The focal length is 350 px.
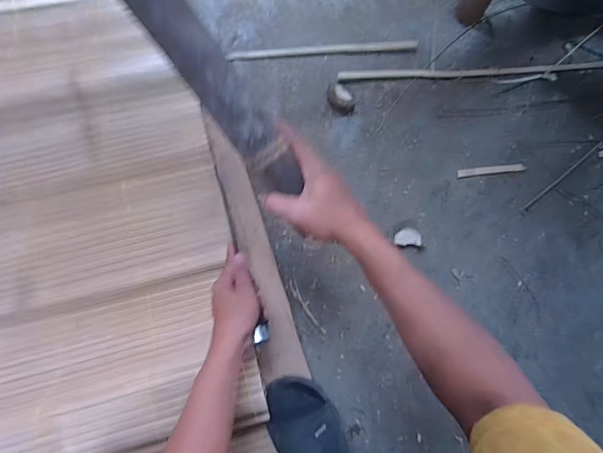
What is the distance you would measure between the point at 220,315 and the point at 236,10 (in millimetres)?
640

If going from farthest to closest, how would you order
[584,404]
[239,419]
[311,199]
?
1. [584,404]
2. [239,419]
3. [311,199]

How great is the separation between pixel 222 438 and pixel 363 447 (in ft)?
1.220

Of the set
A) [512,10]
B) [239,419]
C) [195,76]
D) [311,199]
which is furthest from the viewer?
[512,10]

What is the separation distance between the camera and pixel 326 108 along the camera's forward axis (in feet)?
2.365

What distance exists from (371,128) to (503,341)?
0.502m

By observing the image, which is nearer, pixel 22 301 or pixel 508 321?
pixel 22 301

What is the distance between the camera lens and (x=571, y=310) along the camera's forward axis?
692 millimetres

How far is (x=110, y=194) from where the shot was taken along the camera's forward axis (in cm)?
63.8

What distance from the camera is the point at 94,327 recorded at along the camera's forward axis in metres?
0.616

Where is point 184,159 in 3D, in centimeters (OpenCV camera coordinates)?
(-21.2, -12.1, 63.7)

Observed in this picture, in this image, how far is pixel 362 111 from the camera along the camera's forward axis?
72.8cm

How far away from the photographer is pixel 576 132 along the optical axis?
2.469ft

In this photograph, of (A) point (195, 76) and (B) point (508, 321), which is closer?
(A) point (195, 76)

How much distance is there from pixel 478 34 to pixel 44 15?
35.34 inches

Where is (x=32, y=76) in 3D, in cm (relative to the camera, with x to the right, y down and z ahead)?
(-50.3, -28.1, 65.9)

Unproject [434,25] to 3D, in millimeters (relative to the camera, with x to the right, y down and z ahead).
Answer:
(292, -440, 764)

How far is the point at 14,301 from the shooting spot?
23.76 inches

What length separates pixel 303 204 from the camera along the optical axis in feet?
1.290

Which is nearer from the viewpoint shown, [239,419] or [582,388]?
[239,419]

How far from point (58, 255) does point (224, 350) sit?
398 mm

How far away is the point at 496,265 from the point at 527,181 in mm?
192

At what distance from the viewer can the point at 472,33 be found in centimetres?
75.5
